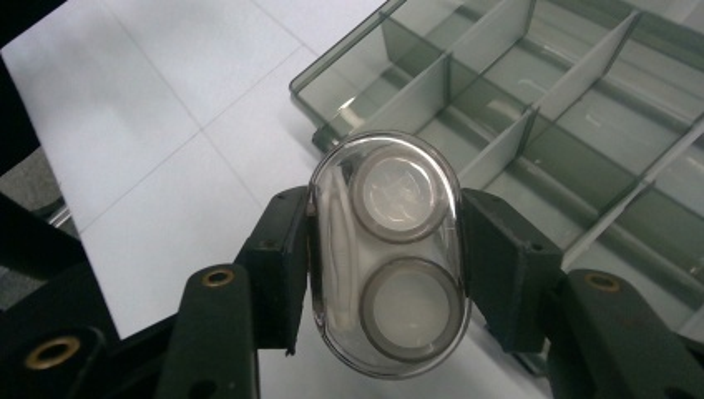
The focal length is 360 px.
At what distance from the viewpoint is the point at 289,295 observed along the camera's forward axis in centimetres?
7.2

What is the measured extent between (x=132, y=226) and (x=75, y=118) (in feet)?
0.410

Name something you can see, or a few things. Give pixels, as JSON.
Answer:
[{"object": "clear oval case", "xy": [391, 250]}]

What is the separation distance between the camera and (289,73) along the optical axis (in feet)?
0.807

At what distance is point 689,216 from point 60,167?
37.5 centimetres

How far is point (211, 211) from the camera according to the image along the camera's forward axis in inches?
8.67

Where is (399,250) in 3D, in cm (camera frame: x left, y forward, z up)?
(-1.0, 7.9, -1.1)

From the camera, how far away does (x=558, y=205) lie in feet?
0.558

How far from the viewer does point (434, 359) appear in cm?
7.5

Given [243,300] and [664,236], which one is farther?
[664,236]

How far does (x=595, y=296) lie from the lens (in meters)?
0.060

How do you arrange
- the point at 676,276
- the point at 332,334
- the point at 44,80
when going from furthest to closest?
the point at 44,80
the point at 676,276
the point at 332,334

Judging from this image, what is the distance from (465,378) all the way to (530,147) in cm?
10.9

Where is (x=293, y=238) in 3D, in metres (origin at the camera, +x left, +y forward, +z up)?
(0.012, 0.073, -0.008)

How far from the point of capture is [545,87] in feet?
0.637

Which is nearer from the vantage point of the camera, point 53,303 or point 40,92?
point 53,303

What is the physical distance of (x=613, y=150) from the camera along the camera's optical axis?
6.81 inches
